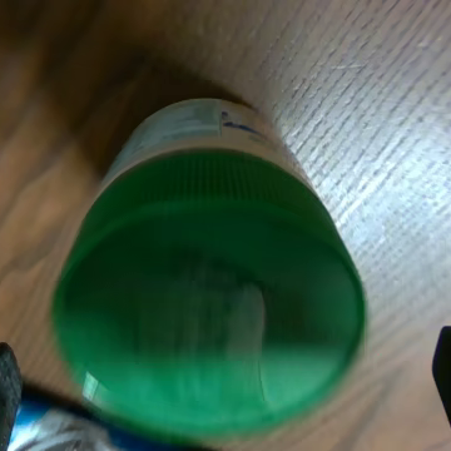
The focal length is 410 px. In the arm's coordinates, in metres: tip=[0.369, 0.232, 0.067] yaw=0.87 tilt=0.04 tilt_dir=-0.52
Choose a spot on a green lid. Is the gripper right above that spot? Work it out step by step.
Green lid: pixel (212, 308)
Where the gripper would land: (217, 373)
Gap right in the picture ≈ -0.001 m
Gap up in the picture ≈ 0.024 m
Picture right, in the arm's axes = (cos(yaw), sin(yaw)) = (cos(0.87), sin(0.87)) = (0.645, 0.764)
Picture up, in the arm's axes = (-sin(yaw), cos(yaw)) = (-0.764, 0.645)
Move = gap right × picture right + gap up × picture up = -0.001 × (0.645, 0.764) + 0.024 × (-0.764, 0.645) = (-0.019, 0.015) m
Target = tip + move = (0.369, 0.232) + (-0.019, 0.015) = (0.350, 0.247) m
Distance to move = √((-0.019)² + 0.015²) = 0.024 m
Lined up (within 0.02 m)? 0.024 ≥ 0.02, so no
